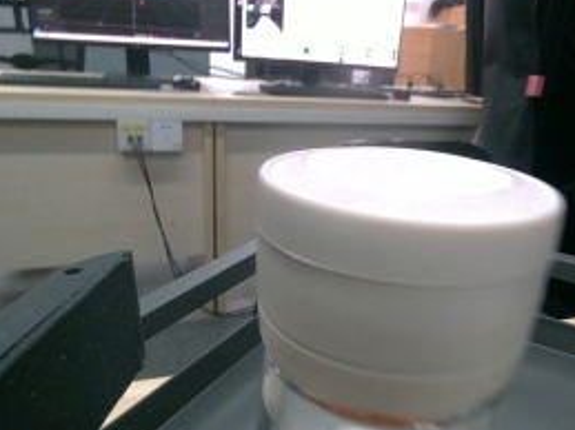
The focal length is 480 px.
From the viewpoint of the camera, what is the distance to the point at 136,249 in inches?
60.46

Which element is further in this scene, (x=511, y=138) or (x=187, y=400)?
(x=511, y=138)

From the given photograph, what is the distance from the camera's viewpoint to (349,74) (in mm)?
1844

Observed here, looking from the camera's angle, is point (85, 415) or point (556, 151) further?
point (556, 151)

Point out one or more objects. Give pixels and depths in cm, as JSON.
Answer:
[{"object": "white lid", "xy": [405, 269], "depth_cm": 8.5}]

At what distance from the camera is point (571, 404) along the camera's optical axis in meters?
0.25

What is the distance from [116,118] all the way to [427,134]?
3.305ft

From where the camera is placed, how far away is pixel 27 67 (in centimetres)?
207.1

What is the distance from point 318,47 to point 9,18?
1.32 meters

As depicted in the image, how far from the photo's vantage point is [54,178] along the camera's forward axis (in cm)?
140.3

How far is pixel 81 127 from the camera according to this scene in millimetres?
1373

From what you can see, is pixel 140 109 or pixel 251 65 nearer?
pixel 140 109

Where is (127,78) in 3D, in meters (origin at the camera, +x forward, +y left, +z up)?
(1.640, 0.518, 0.445)

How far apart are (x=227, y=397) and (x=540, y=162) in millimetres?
1371

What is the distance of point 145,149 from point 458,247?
1.42 metres

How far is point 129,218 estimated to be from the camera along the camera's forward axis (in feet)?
4.91

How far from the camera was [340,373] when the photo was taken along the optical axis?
9.4cm

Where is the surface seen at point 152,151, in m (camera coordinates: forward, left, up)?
(1.442, 0.389, 0.182)
